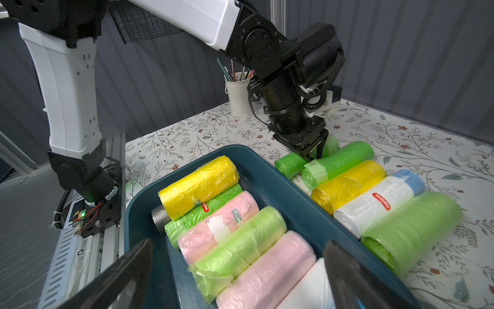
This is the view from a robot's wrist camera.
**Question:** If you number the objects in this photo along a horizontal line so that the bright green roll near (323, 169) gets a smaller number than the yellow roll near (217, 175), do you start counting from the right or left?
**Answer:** right

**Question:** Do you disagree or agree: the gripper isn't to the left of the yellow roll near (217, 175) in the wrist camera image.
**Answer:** agree

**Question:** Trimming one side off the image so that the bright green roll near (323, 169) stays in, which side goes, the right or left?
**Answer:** left

